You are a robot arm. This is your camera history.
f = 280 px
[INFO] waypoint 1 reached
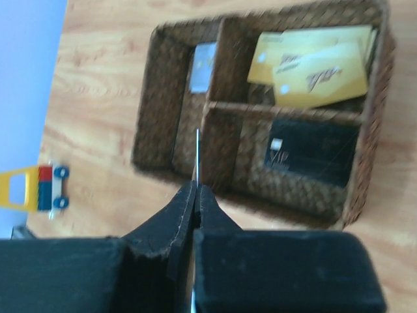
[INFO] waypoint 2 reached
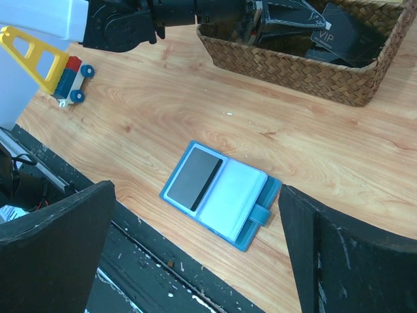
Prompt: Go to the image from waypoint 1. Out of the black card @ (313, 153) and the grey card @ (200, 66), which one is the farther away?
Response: grey card

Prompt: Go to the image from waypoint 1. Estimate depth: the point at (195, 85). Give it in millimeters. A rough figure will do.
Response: 393

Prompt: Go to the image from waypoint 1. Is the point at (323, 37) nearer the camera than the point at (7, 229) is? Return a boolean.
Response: true

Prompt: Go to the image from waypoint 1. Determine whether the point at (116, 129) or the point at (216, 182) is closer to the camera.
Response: point at (216, 182)

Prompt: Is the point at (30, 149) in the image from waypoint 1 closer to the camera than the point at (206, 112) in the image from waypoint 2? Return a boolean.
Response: false

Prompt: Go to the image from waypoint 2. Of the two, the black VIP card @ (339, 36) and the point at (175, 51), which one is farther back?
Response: point at (175, 51)

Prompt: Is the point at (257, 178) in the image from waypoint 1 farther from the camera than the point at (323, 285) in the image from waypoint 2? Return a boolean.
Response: true

